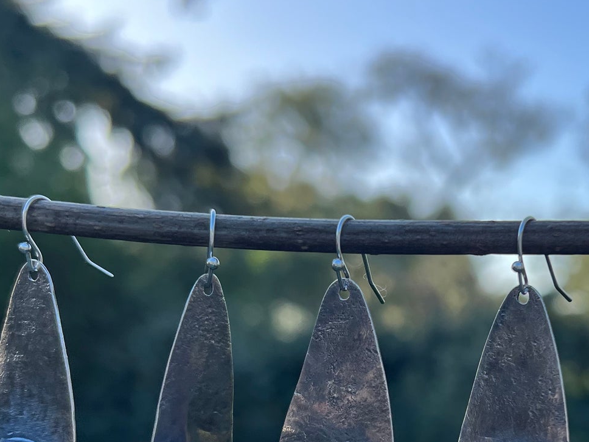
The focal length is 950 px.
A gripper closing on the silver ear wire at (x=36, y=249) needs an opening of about 1cm.
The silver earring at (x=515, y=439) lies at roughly 15cm from the camera.
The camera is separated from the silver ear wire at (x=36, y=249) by 16cm.
